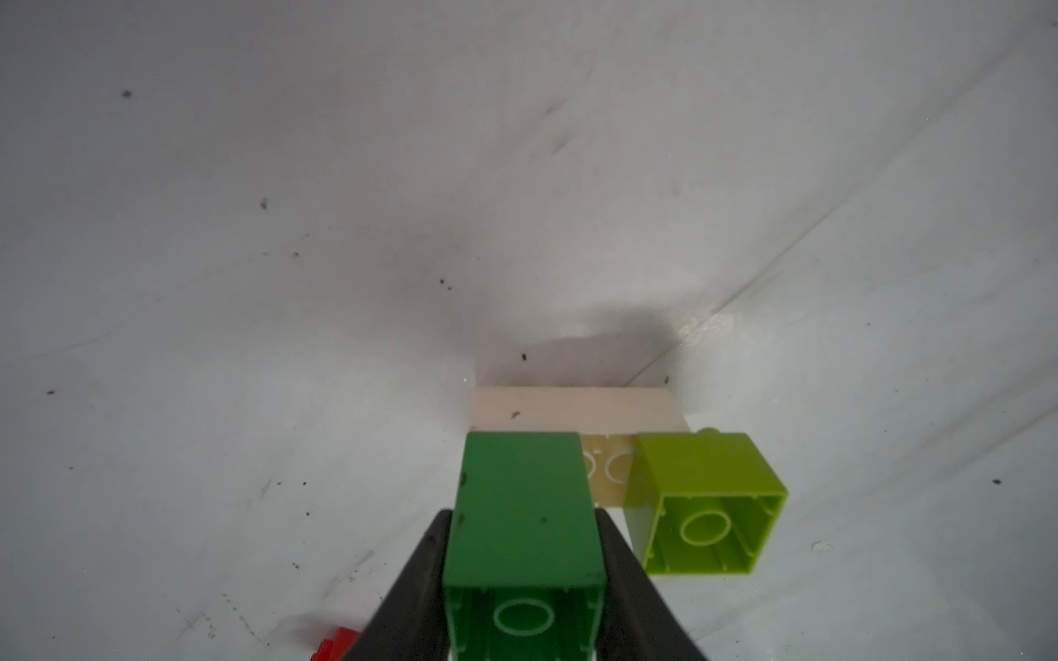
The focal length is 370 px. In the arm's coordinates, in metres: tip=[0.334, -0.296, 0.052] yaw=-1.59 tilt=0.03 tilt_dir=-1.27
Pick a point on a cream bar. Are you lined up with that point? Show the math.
Cream bar: at (571, 408)
Going straight down, the gripper lands at: (524, 532)
Offset right in the image ≈ 0.016 m
Offset up in the image ≈ 0.014 m
Image right, in the arm's axes = (cos(yaw), sin(yaw)) = (cos(-1.59), sin(-1.59)) = (-0.019, -1.000)
Image up, in the arm's axes = (-sin(yaw), cos(yaw)) = (1.000, -0.019)
Move = offset right * image right + offset up * image up = 0.016 * (-0.019, -1.000) + 0.014 * (1.000, -0.019) = (0.014, -0.016) m
Goal = tip + move = (0.334, -0.296) + (0.014, -0.016) = (0.348, -0.312) m
Length of the move = sqrt(0.014^2 + (-0.016)^2) = 0.021 m
Lined up (within 0.02 m)? 0.021 >= 0.02, so no
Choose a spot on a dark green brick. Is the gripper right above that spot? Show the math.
Dark green brick: at (524, 516)
Going straight down, the gripper lands at: (524, 532)
Offset right in the image ≈ 0.000 m
Offset up in the image ≈ 0.014 m
Image right, in the arm's axes = (cos(yaw), sin(yaw)) = (cos(-1.59), sin(-1.59)) = (-0.019, -1.000)
Image up, in the arm's axes = (-sin(yaw), cos(yaw)) = (1.000, -0.019)
Move = offset right * image right + offset up * image up = 0.000 * (-0.019, -1.000) + 0.014 * (1.000, -0.019) = (0.014, 0.000) m
Goal = tip + move = (0.334, -0.296) + (0.014, 0.000) = (0.348, -0.296) m
Length of the move = sqrt(0.014^2 + 0.000^2) = 0.014 m
Lined up (within 0.02 m)? 0.014 < 0.02, so yes
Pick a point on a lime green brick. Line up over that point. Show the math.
Lime green brick: at (709, 502)
Going straight down, the gripper lands at: (524, 532)
Offset right in the image ≈ 0.048 m
Offset up in the image ≈ 0.007 m
Image right, in the arm's axes = (cos(yaw), sin(yaw)) = (cos(-1.59), sin(-1.59)) = (-0.019, -1.000)
Image up, in the arm's axes = (-sin(yaw), cos(yaw)) = (1.000, -0.019)
Move = offset right * image right + offset up * image up = 0.048 * (-0.019, -1.000) + 0.007 * (1.000, -0.019) = (0.006, -0.048) m
Goal = tip + move = (0.334, -0.296) + (0.006, -0.048) = (0.340, -0.344) m
Length of the move = sqrt(0.006^2 + (-0.048)^2) = 0.048 m
Lined up before the move (within 0.02 m)? 0.048 >= 0.02, so no
